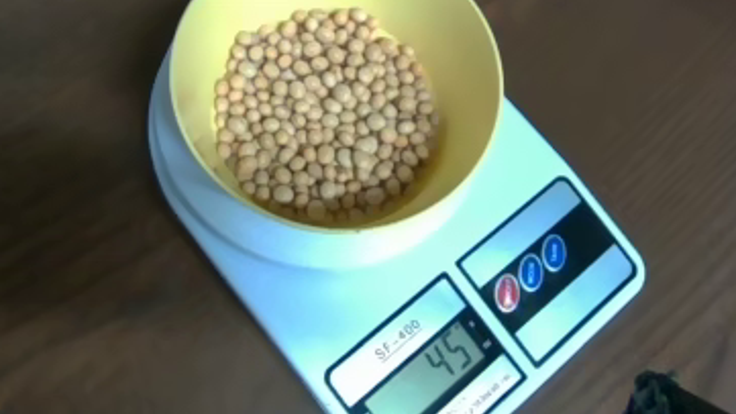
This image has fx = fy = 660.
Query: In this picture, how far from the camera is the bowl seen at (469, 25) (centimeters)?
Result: 25 cm.
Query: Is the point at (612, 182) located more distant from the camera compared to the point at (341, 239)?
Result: Yes.
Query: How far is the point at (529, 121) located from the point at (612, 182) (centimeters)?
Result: 5 cm.
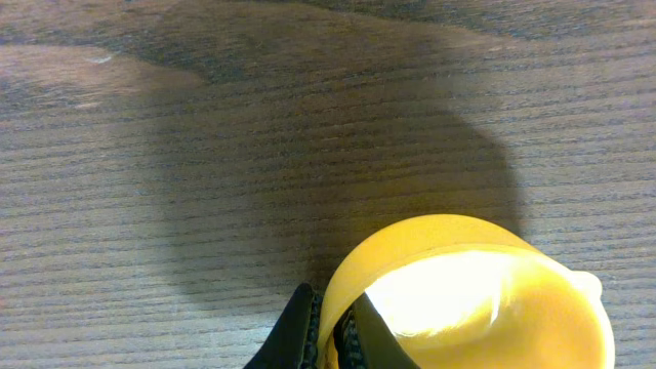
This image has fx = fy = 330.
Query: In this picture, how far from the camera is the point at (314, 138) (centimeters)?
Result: 9 cm.
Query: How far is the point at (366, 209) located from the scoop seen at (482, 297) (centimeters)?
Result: 4 cm.
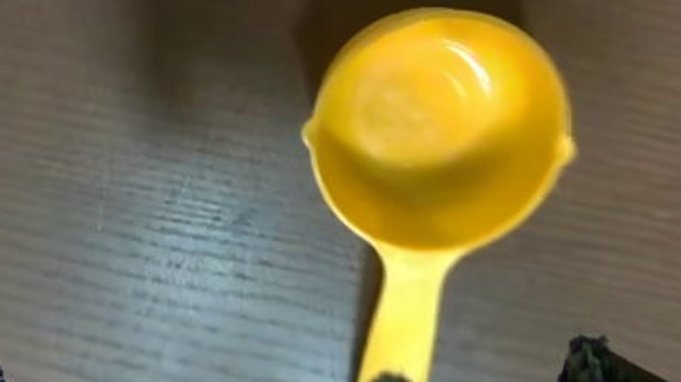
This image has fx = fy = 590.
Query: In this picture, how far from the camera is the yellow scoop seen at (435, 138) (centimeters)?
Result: 18 cm.
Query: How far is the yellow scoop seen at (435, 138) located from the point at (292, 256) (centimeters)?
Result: 6 cm.
